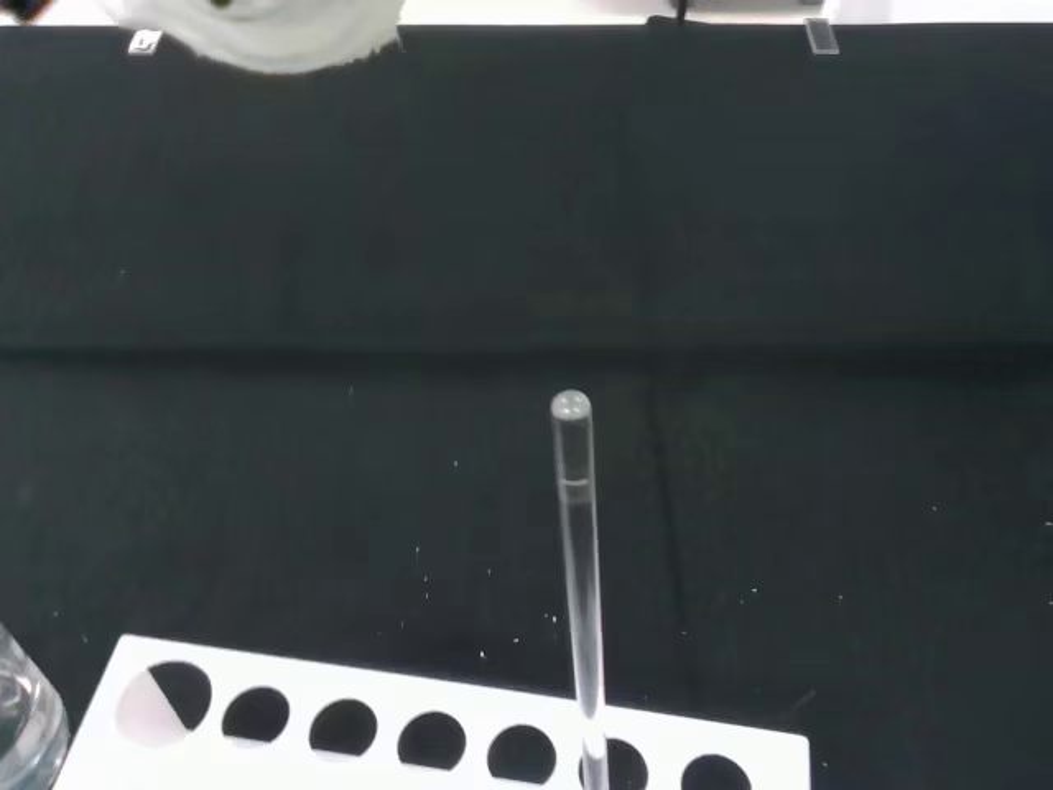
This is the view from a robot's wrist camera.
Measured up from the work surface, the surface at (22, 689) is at 47 mm.
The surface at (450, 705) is 87 mm above the work surface.
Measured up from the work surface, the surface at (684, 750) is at 88 mm.
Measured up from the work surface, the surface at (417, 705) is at 87 mm.
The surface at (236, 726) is 81 mm above the work surface.
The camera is 396 mm above the work surface.
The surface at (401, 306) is 0 mm above the work surface.
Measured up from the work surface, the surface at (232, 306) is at 0 mm.
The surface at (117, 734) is 85 mm above the work surface.
